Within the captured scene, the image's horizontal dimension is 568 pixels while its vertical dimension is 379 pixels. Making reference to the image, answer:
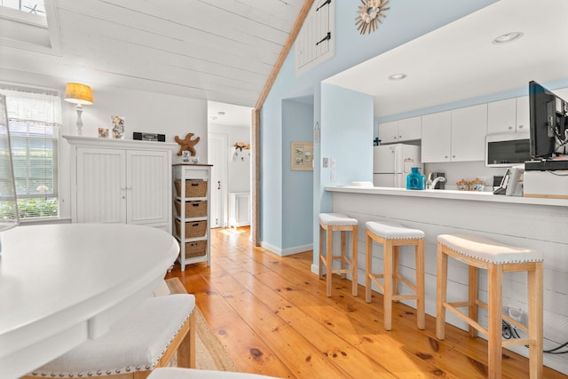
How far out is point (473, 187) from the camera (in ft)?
12.7

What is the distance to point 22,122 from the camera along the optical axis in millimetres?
2668

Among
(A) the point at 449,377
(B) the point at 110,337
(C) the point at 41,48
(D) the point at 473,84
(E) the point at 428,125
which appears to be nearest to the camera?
(B) the point at 110,337

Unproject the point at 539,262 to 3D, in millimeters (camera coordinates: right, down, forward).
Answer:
(1282, 366, 1376)

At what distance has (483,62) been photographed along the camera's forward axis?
254 cm

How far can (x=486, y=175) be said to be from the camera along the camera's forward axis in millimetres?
3814

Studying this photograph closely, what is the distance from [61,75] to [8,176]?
9.80 ft

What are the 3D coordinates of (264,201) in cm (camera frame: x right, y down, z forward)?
(-29, 19, 415)

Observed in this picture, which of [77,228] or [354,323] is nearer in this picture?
[77,228]

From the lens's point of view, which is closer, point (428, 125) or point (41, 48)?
point (41, 48)

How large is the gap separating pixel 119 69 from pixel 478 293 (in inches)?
154

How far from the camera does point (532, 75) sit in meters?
2.92

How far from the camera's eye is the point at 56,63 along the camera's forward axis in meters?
2.76

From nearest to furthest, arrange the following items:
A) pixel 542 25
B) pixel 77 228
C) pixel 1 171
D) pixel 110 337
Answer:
1. pixel 1 171
2. pixel 110 337
3. pixel 77 228
4. pixel 542 25

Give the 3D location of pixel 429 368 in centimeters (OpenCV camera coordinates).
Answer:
(81, 99, 152)

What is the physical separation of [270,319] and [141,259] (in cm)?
169

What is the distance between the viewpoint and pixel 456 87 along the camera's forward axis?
3.27 m

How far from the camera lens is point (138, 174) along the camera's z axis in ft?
9.71

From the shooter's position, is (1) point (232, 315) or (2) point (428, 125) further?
(2) point (428, 125)

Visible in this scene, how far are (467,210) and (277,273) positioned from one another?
6.36ft

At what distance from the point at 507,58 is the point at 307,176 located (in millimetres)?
2465

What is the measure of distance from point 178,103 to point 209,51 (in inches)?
32.3

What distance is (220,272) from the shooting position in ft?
10.2
